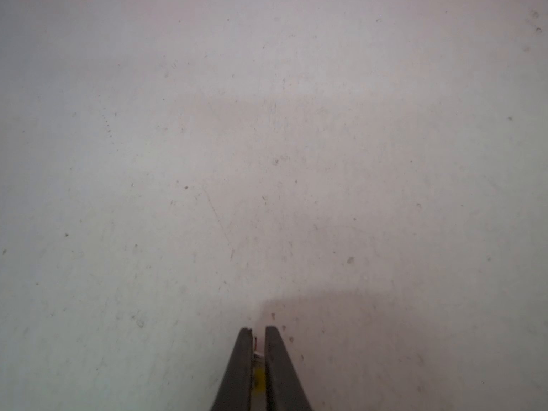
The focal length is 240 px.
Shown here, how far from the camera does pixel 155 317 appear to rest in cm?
10.8

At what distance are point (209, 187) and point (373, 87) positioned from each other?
0.12m

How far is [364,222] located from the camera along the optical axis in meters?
0.12

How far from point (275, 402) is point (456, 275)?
9.6cm

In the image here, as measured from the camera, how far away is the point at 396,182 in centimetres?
13.2

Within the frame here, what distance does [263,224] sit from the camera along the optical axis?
125 millimetres

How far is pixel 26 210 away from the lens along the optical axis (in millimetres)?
131

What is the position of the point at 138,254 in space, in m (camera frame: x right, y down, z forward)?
(-0.071, 0.024, 0.119)

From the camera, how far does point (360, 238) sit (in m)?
0.12

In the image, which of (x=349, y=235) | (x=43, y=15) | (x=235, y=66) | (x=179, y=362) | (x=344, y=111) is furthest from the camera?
(x=43, y=15)

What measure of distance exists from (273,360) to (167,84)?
177 millimetres

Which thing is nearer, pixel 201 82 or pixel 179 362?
pixel 179 362

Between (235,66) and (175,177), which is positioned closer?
(175,177)

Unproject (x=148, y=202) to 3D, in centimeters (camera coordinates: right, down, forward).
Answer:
(-7.2, -0.2, 13.1)

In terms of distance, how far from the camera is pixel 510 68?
0.16m

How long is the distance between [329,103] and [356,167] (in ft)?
0.15

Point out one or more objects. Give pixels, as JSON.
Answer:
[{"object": "yellow plastic key tag", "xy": [259, 377]}]

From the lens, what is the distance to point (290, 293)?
11.2 cm
